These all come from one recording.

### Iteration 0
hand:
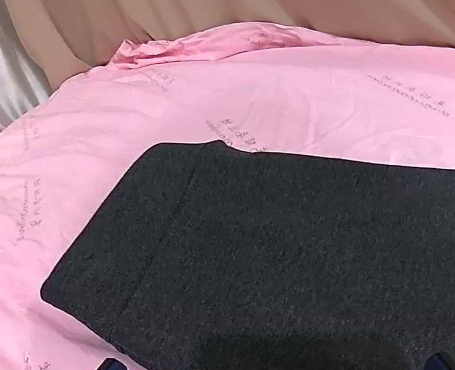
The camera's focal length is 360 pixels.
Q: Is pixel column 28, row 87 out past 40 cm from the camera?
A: Yes.
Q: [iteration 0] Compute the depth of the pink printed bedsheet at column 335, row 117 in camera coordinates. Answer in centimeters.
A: Around 35.2 cm.
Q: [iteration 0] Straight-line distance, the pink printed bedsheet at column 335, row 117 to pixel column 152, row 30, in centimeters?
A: Around 37.8 cm.

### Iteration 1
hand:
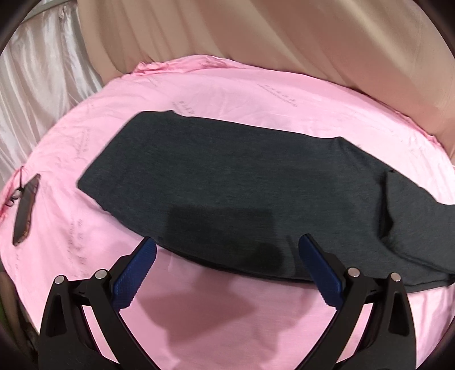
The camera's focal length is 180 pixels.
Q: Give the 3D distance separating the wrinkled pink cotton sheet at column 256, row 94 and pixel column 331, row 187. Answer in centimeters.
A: Around 26.3 cm.
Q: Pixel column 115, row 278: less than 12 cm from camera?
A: Yes.
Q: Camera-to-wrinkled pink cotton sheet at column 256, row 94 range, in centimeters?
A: Around 33.8 cm.
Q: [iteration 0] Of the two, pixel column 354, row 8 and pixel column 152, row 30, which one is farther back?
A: Pixel column 152, row 30.
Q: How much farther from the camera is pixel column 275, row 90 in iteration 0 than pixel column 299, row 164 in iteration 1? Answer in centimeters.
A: 22.7 cm.
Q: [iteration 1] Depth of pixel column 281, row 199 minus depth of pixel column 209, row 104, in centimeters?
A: Around -14.7 cm.
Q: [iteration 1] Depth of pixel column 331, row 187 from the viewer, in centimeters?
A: Around 17.7 cm.
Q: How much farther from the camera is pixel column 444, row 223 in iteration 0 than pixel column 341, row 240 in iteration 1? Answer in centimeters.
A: 5.3 cm.
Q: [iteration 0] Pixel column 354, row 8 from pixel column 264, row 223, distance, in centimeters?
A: Around 36.3 cm.
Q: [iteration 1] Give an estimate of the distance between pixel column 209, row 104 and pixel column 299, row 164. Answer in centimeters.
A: Around 21.5 cm.
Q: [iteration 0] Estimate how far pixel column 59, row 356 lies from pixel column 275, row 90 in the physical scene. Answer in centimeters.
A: Around 35.4 cm.
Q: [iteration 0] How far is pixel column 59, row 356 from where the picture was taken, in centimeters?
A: Around 19.4 cm.
